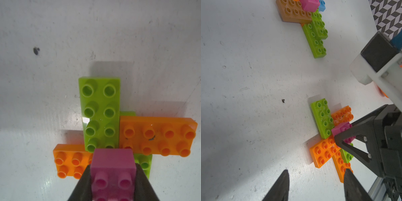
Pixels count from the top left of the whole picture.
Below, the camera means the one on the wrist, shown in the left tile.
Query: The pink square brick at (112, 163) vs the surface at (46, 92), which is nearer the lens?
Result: pink square brick at (112, 163)
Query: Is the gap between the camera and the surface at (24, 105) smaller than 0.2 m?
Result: yes
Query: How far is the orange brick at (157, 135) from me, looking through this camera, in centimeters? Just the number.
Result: 9.9
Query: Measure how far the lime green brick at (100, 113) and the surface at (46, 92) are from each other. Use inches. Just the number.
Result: 2.3
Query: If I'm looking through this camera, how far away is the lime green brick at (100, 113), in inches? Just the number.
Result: 3.7
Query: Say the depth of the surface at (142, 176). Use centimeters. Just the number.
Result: 7.7
